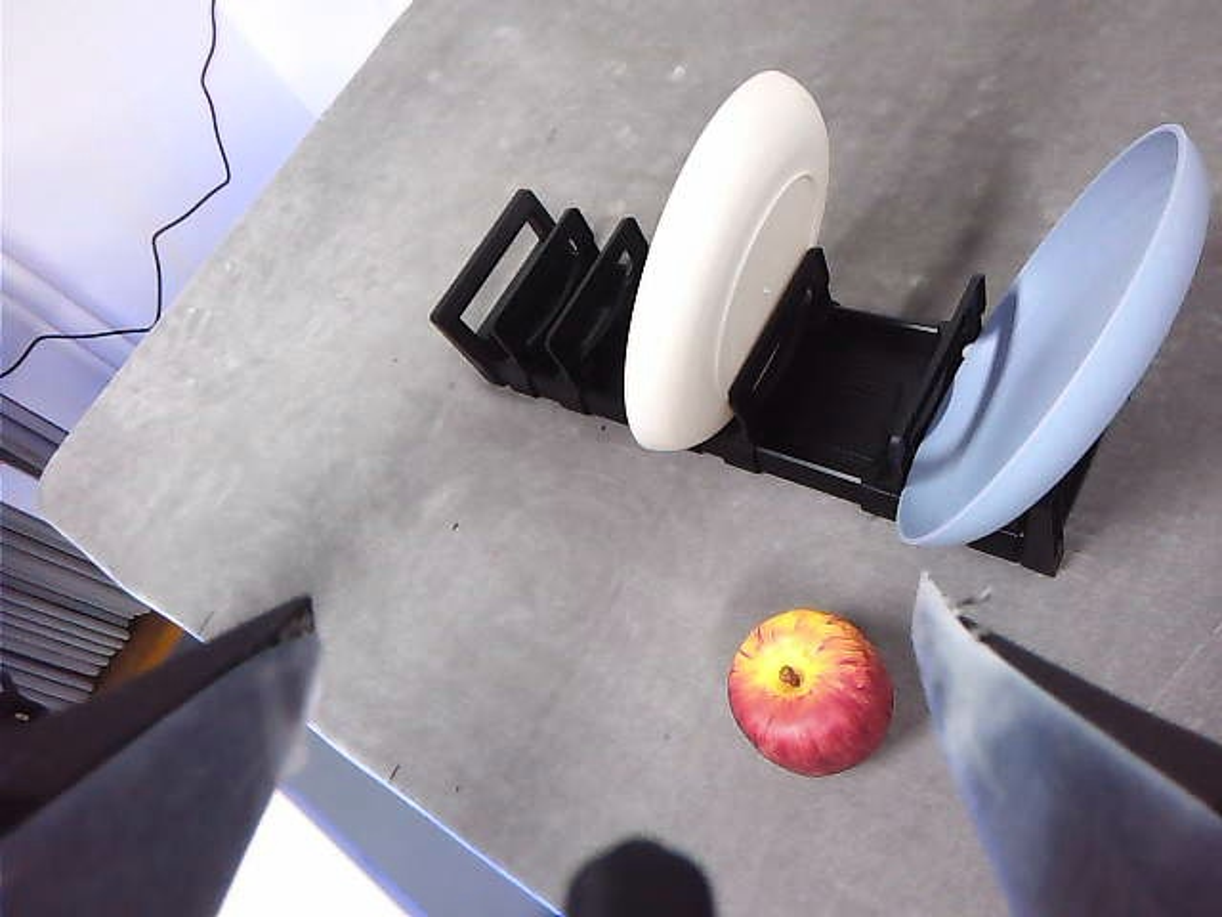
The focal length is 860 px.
**Question:** What's the actual width across the red apple?
**Answer:** Approx. 6.9cm.

**Question:** Estimate how far from the lens the cream-white plate at (726, 258) is.
**Answer:** Approx. 37.2cm.

**Question:** camera to the blue plate at (1051, 365) distance pls
**Answer:** Approx. 41.0cm.

**Question:** Depth reading at the red apple?
**Answer:** Approx. 37.5cm.

